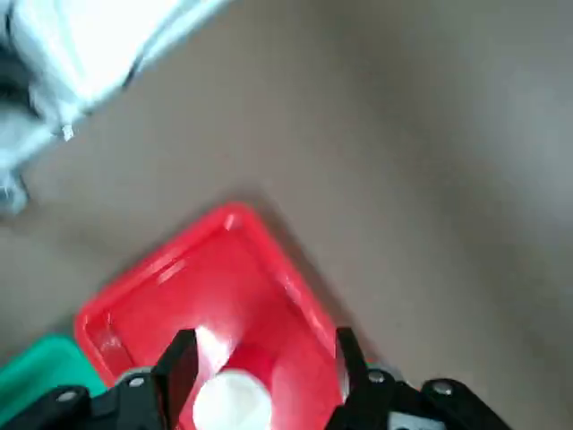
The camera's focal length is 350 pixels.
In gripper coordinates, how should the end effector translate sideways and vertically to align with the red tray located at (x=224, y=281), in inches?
It's 2.7 in left and 2.1 in down.
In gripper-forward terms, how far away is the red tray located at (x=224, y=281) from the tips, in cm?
I'd say 25.4 cm.
